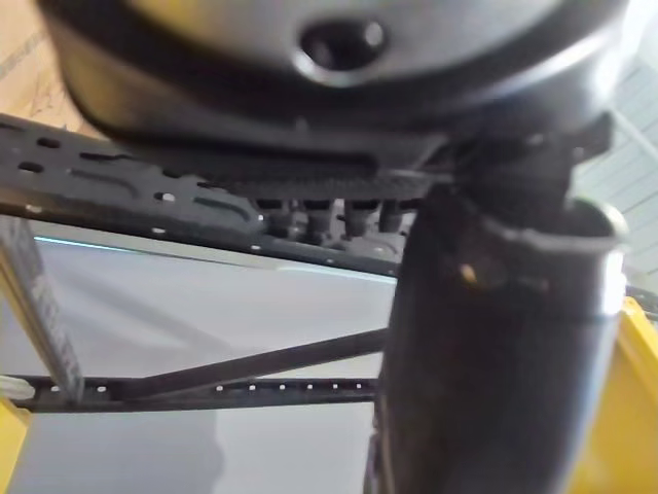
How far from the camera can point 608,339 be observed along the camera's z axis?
1.81 inches

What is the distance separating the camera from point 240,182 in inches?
2.57

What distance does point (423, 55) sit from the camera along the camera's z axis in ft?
0.145

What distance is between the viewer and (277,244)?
180 mm

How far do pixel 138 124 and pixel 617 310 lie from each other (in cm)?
8.1

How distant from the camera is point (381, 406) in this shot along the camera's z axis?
71mm

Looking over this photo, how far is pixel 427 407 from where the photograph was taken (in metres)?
0.059

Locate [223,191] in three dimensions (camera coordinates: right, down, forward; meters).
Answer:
(-0.069, -0.041, 0.178)

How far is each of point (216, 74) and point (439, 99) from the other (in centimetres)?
3.4

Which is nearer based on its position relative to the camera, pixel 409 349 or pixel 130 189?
pixel 409 349

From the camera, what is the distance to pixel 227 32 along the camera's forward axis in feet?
0.139

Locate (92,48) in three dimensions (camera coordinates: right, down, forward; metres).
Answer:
(-0.035, -0.030, 0.042)

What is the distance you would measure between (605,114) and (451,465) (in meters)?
0.070

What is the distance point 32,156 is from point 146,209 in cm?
5.4

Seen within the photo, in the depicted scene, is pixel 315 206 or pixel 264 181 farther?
pixel 315 206

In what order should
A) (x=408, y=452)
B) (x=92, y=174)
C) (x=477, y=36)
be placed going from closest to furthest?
(x=477, y=36), (x=408, y=452), (x=92, y=174)

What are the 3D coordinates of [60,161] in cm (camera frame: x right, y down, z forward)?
(-13.6, -4.9, 14.7)

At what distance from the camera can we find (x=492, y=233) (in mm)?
49

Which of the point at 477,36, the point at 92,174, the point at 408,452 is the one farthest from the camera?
the point at 92,174

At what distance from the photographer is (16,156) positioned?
0.454ft

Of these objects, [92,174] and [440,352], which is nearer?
[440,352]

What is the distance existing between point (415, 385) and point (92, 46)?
0.075 meters
